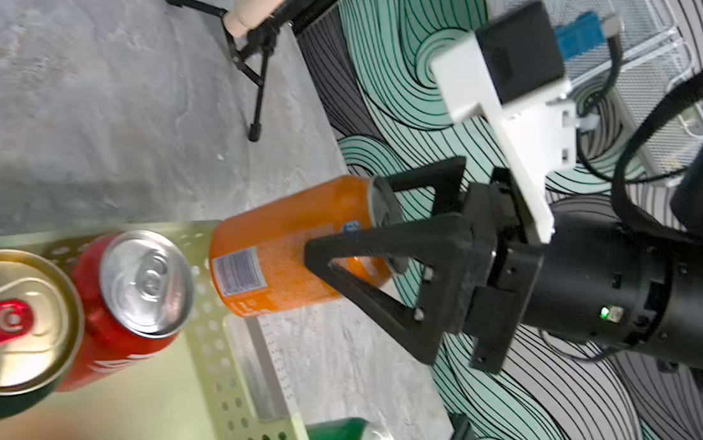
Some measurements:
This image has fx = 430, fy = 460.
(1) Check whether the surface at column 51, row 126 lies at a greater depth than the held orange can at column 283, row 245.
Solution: yes
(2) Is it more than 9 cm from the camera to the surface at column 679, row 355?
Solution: yes
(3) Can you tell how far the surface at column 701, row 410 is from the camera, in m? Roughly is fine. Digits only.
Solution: 0.66
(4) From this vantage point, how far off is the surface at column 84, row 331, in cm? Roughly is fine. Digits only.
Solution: 18
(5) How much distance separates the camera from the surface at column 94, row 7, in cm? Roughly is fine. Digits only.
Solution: 39
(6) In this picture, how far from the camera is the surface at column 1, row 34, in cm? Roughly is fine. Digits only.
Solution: 29
